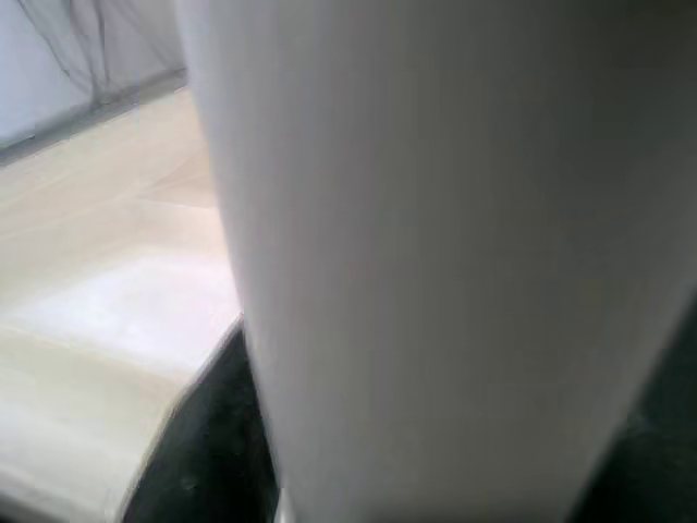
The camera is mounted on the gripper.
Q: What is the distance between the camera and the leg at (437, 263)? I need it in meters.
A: 0.047 meters
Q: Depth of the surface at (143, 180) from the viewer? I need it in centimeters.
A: 32.5 centimeters
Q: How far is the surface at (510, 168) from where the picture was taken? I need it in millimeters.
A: 42 millimeters
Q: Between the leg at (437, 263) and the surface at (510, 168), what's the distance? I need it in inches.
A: 0.5 inches
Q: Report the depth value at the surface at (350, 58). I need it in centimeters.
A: 4.0 centimeters
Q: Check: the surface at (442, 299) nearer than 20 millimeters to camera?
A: No
